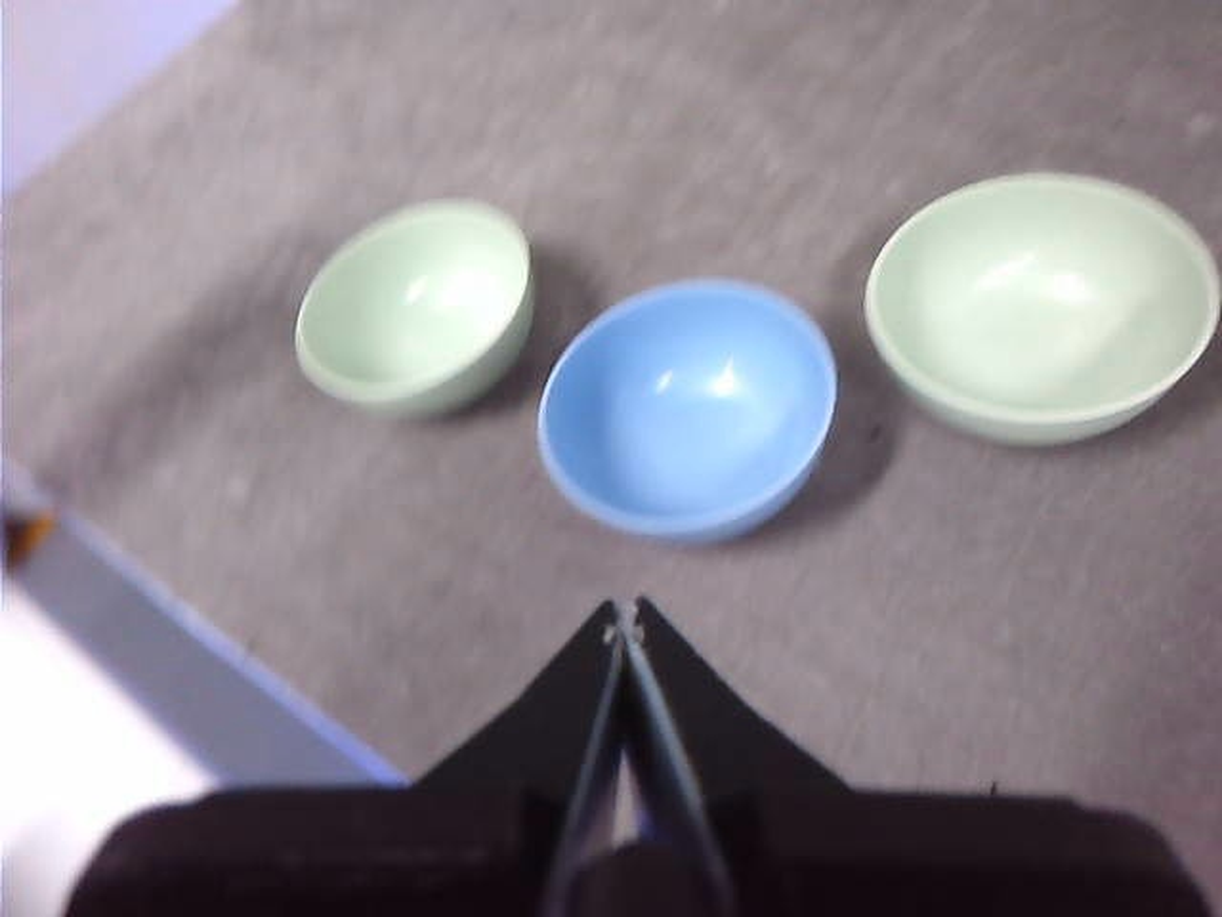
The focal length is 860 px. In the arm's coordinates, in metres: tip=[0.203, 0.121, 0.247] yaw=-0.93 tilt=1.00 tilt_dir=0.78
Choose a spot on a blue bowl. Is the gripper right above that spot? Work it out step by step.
Blue bowl: at (688, 405)
Spot straight below the gripper: (753, 888)
Error right in the image ~ -0.015 m
Error up in the image ~ 0.221 m
Image right, in the arm's axes = (cos(yaw), sin(yaw)) = (cos(-0.93), sin(-0.93)) = (0.598, -0.802)
Image up, in the arm's axes = (-sin(yaw), cos(yaw)) = (0.802, 0.598)
Move = error right * image right + error up * image up = -0.015 * (0.598, -0.802) + 0.221 * (0.802, 0.598) = (0.168, 0.144) m
New position = tip + move = (0.203, 0.121) + (0.168, 0.144) = (0.371, 0.265) m
Distance to move = sqrt(0.168**2 + 0.144**2) = 0.221 m
Lined up (within 0.02 m)? 0.221 >= 0.02, so no
